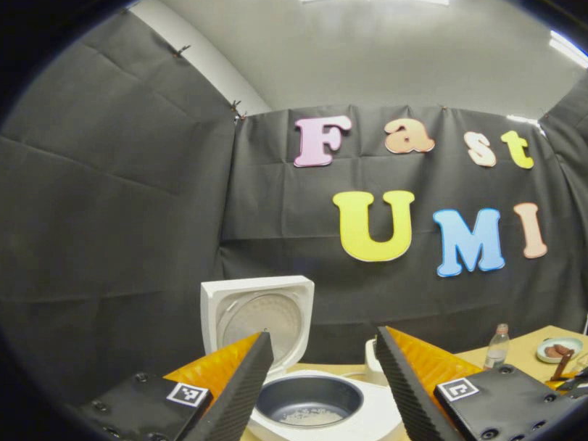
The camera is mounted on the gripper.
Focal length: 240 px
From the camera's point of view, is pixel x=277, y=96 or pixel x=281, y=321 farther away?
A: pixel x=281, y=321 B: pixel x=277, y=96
B: pixel x=277, y=96
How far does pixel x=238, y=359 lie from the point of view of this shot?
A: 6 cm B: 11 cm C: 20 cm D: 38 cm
B: 11 cm
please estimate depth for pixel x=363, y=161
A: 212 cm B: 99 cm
B: 99 cm
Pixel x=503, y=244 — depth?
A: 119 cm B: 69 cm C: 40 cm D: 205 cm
B: 69 cm
